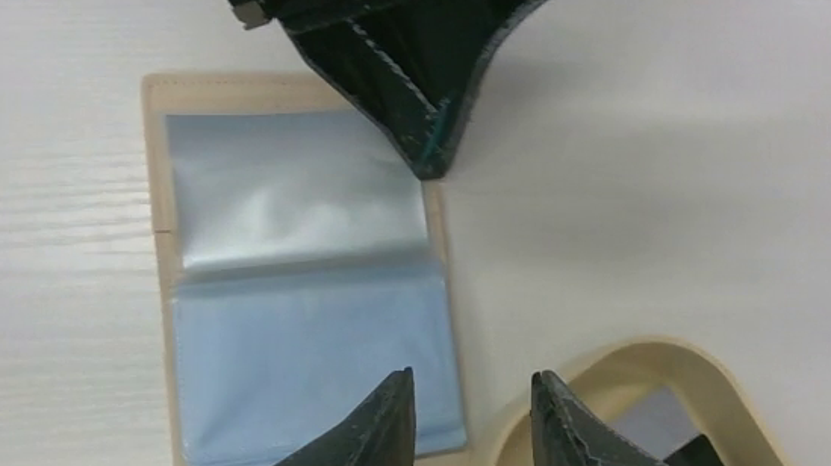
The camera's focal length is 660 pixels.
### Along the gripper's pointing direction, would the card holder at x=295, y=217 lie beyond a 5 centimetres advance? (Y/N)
Y

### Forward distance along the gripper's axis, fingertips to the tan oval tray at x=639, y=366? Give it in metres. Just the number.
0.060

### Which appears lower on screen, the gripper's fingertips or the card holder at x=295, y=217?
the gripper's fingertips

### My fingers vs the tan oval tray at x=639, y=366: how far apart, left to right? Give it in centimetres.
6.3 to the right

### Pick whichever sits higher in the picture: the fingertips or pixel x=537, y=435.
the fingertips

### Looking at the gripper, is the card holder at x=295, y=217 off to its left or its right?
left

